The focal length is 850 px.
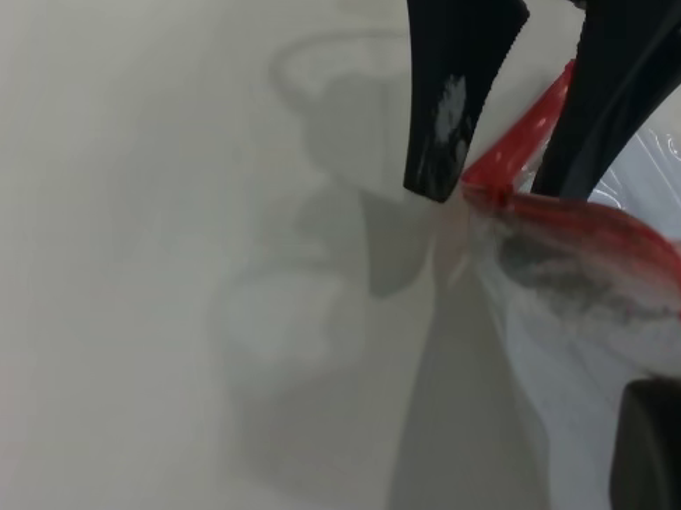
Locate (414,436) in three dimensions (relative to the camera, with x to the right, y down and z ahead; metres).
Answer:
(0.024, 0.060, 0.280)

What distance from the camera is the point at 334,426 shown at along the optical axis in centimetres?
28.2

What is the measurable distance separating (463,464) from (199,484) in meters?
0.084

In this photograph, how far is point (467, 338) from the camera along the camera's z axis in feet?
0.978

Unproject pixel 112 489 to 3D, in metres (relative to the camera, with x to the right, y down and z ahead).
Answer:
(-0.070, 0.073, 0.270)

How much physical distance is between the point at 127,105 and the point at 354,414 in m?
0.159

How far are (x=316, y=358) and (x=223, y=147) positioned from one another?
9.9 cm

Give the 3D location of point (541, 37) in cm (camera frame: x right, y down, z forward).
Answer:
(8.7, -9.5, 37.0)

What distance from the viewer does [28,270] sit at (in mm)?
310

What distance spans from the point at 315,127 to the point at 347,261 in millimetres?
65

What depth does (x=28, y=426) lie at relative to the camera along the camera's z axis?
0.280 meters

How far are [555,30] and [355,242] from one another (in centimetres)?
13.9

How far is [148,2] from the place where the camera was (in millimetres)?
381

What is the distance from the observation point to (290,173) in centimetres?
33.5

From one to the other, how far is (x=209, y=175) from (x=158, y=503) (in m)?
0.126

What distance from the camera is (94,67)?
1.183ft

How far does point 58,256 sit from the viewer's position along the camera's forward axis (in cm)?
31.3

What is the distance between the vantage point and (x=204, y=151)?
339 millimetres
